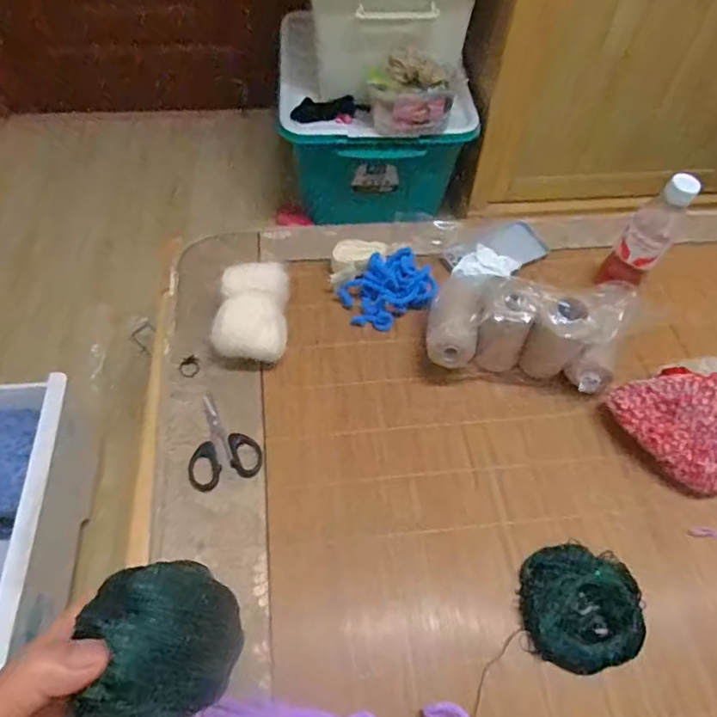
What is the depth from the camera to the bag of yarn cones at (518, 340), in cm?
65.3
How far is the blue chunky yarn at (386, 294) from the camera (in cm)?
72.2
